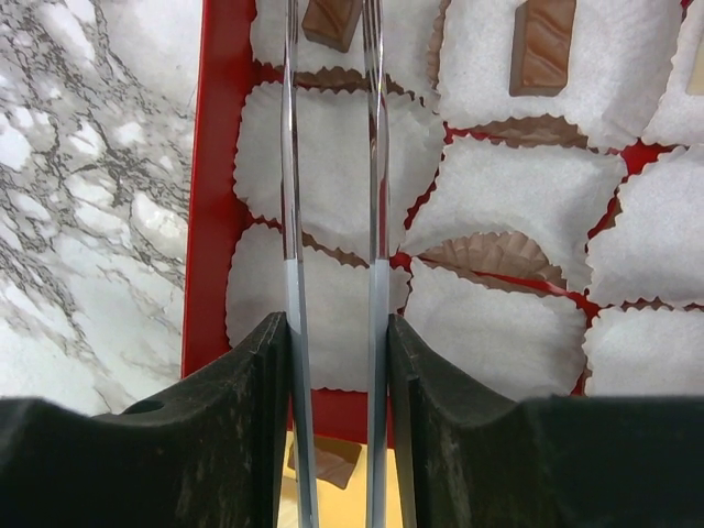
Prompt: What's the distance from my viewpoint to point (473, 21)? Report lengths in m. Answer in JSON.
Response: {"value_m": 0.177}

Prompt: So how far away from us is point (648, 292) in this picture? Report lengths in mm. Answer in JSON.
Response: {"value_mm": 180}

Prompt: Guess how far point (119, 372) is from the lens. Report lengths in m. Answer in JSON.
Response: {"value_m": 0.246}

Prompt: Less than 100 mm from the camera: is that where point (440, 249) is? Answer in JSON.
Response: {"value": false}

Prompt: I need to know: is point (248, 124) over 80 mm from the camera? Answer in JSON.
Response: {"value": true}

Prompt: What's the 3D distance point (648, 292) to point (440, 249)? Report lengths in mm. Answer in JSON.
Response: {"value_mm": 88}

